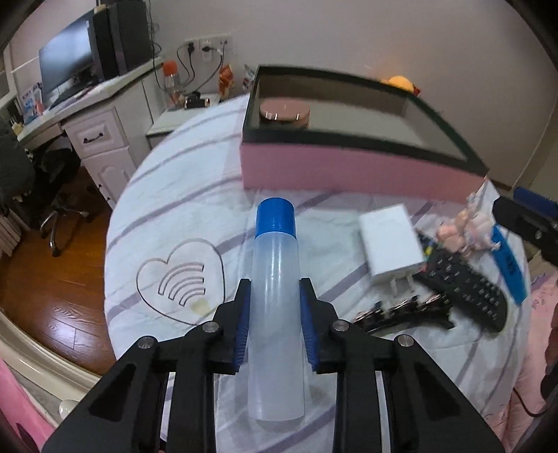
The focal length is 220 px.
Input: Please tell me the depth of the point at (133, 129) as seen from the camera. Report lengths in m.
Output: Roughly 0.654 m.
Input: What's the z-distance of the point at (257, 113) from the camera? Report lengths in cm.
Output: Roughly 17.2 cm.
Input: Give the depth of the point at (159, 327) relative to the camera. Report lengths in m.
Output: Roughly 0.110 m.
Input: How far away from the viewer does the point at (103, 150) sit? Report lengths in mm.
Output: Roughly 616 mm.
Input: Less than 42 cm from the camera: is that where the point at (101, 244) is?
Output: No.
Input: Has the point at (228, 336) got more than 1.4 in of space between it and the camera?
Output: Yes.
